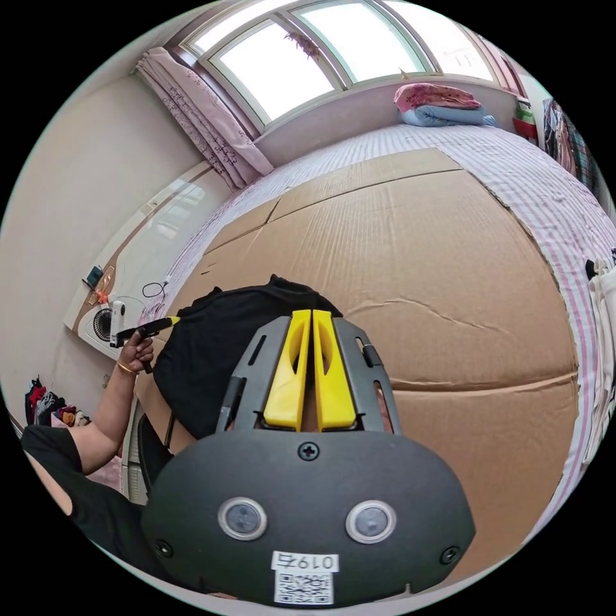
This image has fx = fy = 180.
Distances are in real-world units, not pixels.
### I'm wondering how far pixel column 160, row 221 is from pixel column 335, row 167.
Approximately 189.2 centimetres

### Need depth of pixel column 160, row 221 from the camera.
Approximately 143.4 centimetres

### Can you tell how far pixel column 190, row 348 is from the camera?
Approximately 48.6 centimetres

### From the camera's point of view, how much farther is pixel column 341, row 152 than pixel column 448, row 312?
Approximately 88.4 centimetres

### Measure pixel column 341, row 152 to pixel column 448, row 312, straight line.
Approximately 156.7 centimetres

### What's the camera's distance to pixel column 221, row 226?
Approximately 137.6 centimetres

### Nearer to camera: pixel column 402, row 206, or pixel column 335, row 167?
Pixel column 402, row 206

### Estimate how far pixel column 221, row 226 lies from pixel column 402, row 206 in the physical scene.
Approximately 150.4 centimetres

